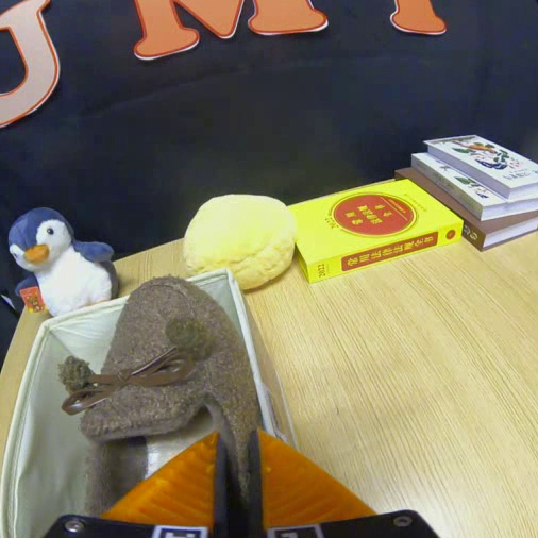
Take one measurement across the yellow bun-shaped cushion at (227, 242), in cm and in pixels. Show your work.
Physical size ~ 15.2 cm
Edge pixels: (183, 242), (295, 242)
Size in pixels = 295 - 183 = 112 px
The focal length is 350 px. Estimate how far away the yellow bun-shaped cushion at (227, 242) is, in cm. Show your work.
Depth = focal length * physical size / size in pixels = 350 * 15.2 / 112 = 47.5 cm
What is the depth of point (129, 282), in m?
0.594
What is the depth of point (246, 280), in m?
0.468
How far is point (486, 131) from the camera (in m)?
0.618
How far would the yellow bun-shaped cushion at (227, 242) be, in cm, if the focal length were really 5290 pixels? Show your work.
Depth = focal length * physical size / size in pixels = 5290 * 15.2 / 112 = 717.9 cm
